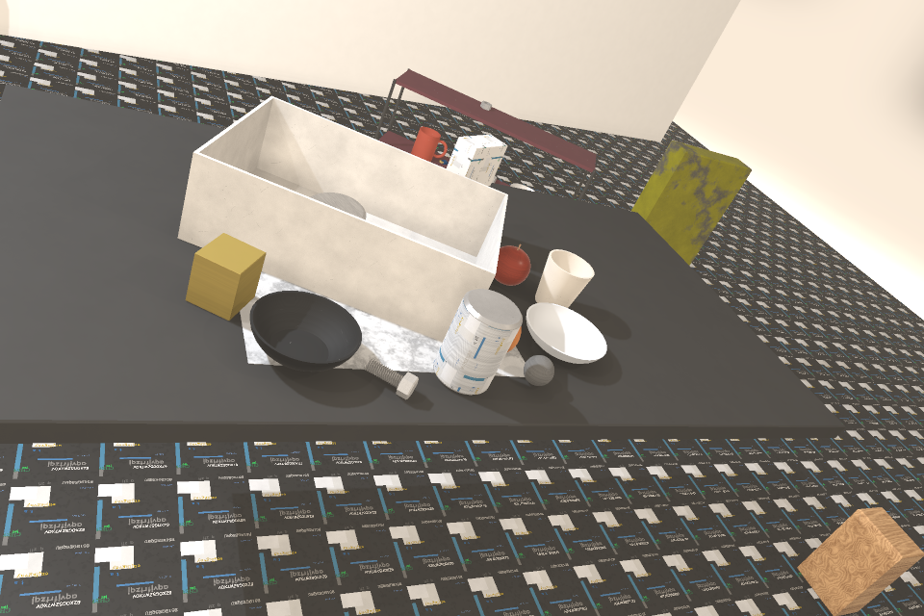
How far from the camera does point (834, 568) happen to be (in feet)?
6.515

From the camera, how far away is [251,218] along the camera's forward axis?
83.9 centimetres

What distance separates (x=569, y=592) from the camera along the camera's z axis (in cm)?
169.6

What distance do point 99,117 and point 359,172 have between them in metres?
0.390

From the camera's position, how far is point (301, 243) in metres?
0.849

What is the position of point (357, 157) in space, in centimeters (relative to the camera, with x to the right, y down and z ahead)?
(-15.8, -22.9, 105.3)

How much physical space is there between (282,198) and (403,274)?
0.169m

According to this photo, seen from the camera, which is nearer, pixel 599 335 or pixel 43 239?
pixel 43 239

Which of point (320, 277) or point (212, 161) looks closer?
point (212, 161)

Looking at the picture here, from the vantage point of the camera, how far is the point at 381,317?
890 millimetres

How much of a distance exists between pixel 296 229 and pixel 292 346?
0.153 m

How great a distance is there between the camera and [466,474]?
74.21 inches

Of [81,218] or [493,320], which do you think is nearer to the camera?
[493,320]

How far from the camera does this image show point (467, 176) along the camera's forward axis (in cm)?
106.7

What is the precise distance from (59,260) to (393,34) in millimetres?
3475

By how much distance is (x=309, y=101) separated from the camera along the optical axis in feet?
11.907

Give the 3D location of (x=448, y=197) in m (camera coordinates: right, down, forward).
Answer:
(-0.022, -0.170, 1.070)
